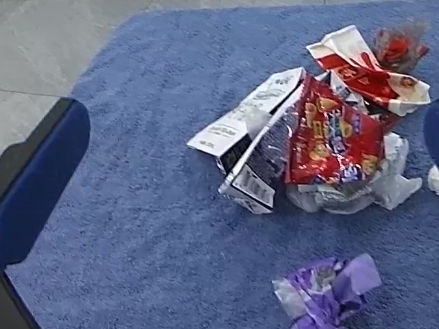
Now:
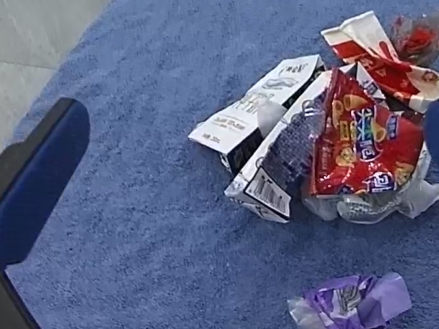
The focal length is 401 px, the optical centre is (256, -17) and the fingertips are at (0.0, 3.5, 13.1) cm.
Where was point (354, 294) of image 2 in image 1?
[329, 273]
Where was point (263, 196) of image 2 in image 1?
[248, 188]
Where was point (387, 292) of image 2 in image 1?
[357, 268]
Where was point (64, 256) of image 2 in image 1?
[77, 251]
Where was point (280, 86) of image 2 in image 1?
[268, 97]
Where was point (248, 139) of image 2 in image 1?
[239, 143]
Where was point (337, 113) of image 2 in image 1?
[310, 114]
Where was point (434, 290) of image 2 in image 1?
[411, 274]
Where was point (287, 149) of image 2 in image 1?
[270, 148]
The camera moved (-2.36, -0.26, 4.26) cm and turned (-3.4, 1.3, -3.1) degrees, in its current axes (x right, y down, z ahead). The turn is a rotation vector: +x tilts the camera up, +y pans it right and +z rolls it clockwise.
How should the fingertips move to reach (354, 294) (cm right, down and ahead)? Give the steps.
In image 1: (329, 273)
Lens distortion: too large to triangulate
Depth ≈ 17.2 cm
Right of the camera ≈ 5.6 cm
Down from the camera ≈ 17.7 cm
From the fingertips = (right, down, depth) - fingertips = (5.6, 17.7, 17.2) - (0.0, 3.5, 13.1) = (5.6, 14.2, 4.1) cm
Between the fingers? no
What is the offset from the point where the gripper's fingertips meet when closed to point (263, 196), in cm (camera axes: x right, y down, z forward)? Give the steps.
In image 1: (248, 188)
Lens distortion: large, but it has little effect on this depth
With the camera's turn undone = (248, 188) rotated by (3.4, -1.3, 3.1) degrees = (229, 158)
Parallax in y = 158 - 196 = -38 px
Pixels from centre = 158 - (-17) = 175 px
Depth = (focal length · move down - pixels from centre · move ahead) / parallax = (401 · (-0.26) - 175 · 4.26) / (-38) = (-104.26 - 745.5) / (-38) = -849.76 / (-38) = 22.4 cm
Right of the camera ≈ 0.4 cm
Down from the camera ≈ 13.2 cm
From the fingertips = (right, down, depth) - fingertips = (0.4, 13.2, 22.4) - (0.0, 3.5, 13.1) = (0.4, 9.7, 9.3) cm
Between the fingers? no
